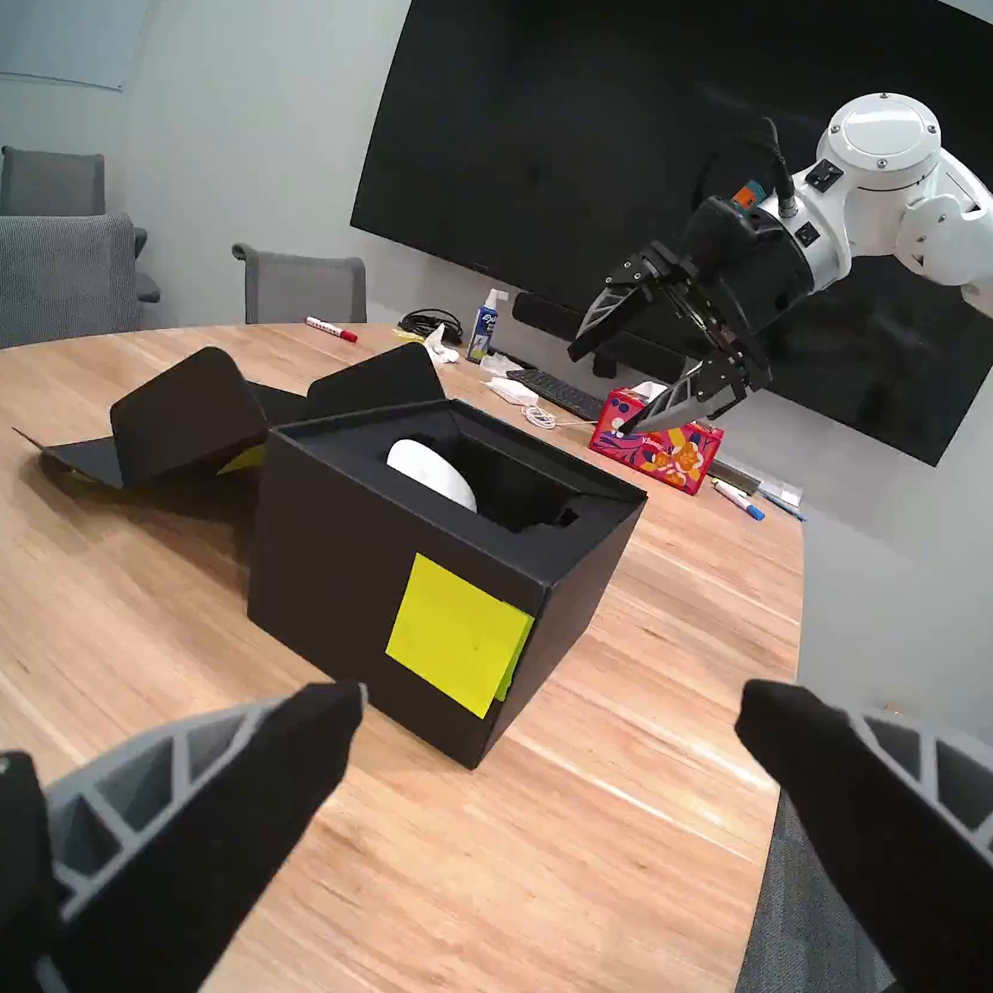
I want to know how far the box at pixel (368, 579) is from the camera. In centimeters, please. Somewhere near 36 cm.
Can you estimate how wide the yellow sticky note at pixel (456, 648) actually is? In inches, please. Around 3 in, I'd say.
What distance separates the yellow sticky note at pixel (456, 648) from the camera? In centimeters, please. 36 cm, roughly.
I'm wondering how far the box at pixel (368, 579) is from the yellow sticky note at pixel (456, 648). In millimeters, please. It comes to 73 mm.
